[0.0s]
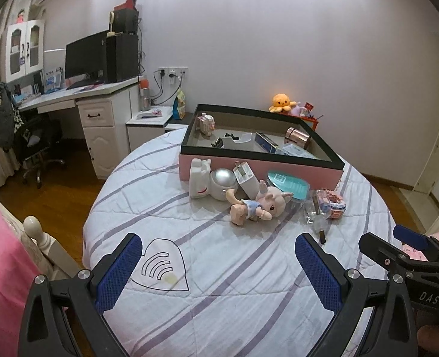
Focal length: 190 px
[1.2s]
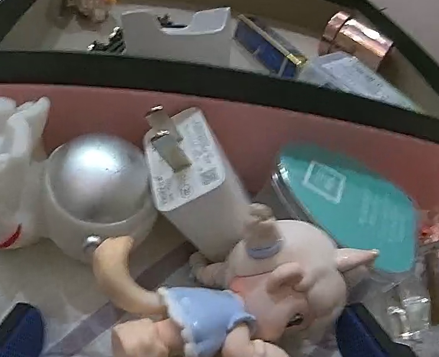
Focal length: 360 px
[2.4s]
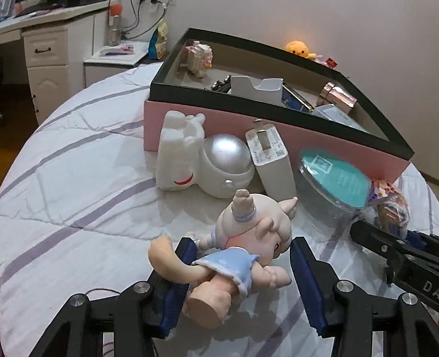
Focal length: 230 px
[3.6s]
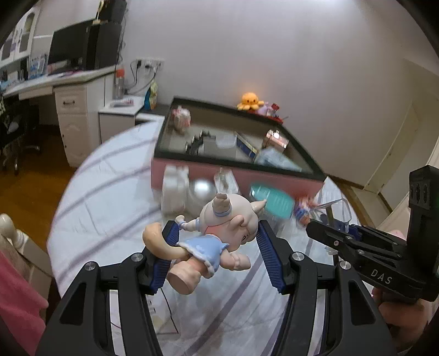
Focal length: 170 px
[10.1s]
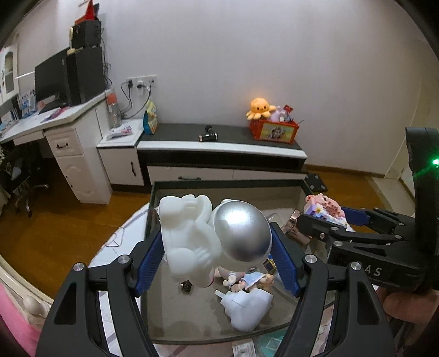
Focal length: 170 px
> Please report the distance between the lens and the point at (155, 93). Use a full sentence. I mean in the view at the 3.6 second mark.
The camera sees the point at (155, 93) at a depth of 44.8 inches.
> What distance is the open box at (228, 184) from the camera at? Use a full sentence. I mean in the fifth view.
The depth of the open box at (228, 184) is 11.3 inches.
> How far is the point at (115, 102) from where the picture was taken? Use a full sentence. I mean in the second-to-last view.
The z-distance from the camera to the point at (115, 102) is 40.4 inches.
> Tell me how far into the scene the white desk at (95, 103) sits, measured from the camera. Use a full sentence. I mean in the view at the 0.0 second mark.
Looking through the camera, the white desk at (95, 103) is about 36.0 inches away.
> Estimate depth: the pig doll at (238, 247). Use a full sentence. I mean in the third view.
The camera is separated from the pig doll at (238, 247) by 3.8 inches.
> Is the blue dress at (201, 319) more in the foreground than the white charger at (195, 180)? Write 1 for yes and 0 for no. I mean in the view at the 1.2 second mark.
1
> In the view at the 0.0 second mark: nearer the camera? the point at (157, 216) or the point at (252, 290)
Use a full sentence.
Of the two, the point at (157, 216) and the point at (252, 290), the one nearest the camera is the point at (252, 290).
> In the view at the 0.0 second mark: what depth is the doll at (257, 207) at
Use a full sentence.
Looking through the camera, the doll at (257, 207) is about 8.4 inches away.
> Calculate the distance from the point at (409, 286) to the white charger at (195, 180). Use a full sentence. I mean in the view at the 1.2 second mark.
The vector from the point at (409, 286) to the white charger at (195, 180) has a length of 4.1 inches.
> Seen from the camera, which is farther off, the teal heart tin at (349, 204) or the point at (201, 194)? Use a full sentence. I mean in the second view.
Of the two, the teal heart tin at (349, 204) and the point at (201, 194), the farther is the teal heart tin at (349, 204).
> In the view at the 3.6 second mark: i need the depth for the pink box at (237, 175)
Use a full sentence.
From the lens, the pink box at (237, 175) is about 8.6 inches away.
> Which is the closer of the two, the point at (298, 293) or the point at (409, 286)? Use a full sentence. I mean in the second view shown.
Of the two, the point at (298, 293) and the point at (409, 286), the one nearest the camera is the point at (298, 293).
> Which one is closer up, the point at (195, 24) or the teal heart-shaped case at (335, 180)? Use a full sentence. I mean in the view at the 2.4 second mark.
Depth-wise, of the point at (195, 24) and the teal heart-shaped case at (335, 180), the nearer is the teal heart-shaped case at (335, 180).
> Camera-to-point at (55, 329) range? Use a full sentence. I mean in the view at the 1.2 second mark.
The point at (55, 329) lies at roughly 4.0 inches from the camera.
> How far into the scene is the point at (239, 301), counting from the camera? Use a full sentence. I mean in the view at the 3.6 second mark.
The scene depth at the point at (239, 301) is 5.1 inches.
